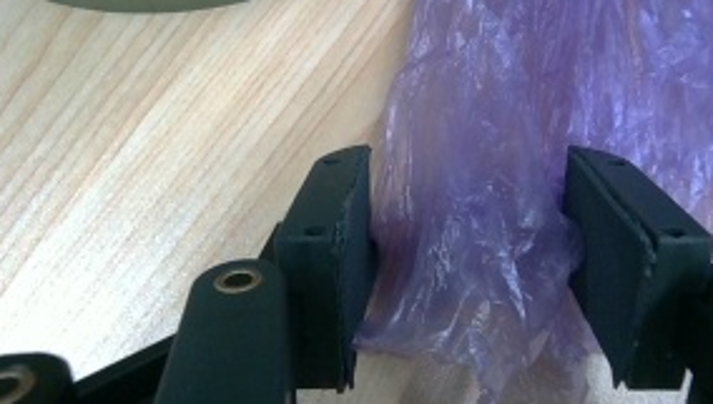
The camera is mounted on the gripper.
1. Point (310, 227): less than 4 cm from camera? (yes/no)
No.
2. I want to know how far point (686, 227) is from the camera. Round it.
Around 7 cm.
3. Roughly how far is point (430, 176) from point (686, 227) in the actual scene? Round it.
Around 4 cm.
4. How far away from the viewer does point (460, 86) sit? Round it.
Around 10 cm.
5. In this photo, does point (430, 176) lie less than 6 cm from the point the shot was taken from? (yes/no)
No.
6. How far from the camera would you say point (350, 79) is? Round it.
Around 13 cm.
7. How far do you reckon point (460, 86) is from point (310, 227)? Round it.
Around 5 cm.
